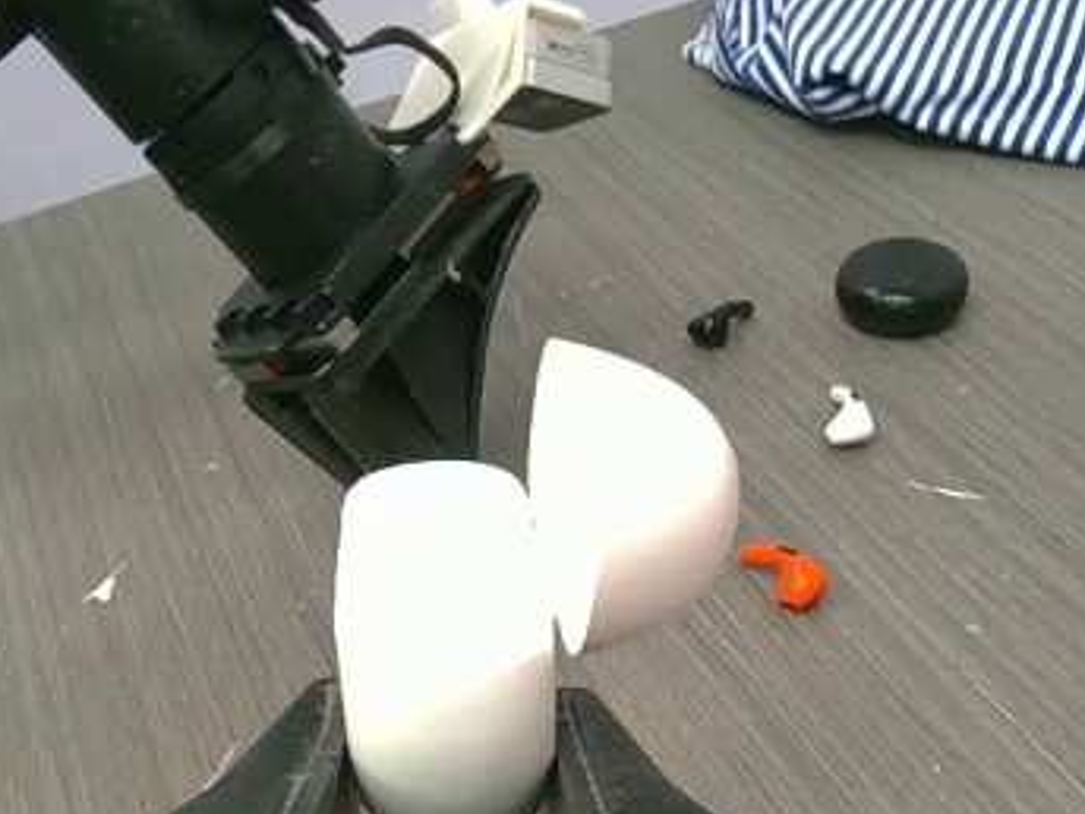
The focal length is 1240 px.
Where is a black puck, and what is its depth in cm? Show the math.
Pixel: (903, 288)
Edges: (837, 287), (966, 287)
Size in the image = 966 - 837 = 129 px
True size ≈ 4.7 cm
Distance = focal length * true size / size in the image = 1240 * 4.7 / 129 = 45.2 cm
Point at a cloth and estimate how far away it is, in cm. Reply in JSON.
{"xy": [1070, 58], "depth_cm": 57.5}
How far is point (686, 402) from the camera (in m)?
0.123
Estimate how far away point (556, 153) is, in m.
0.620
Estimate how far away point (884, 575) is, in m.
0.389
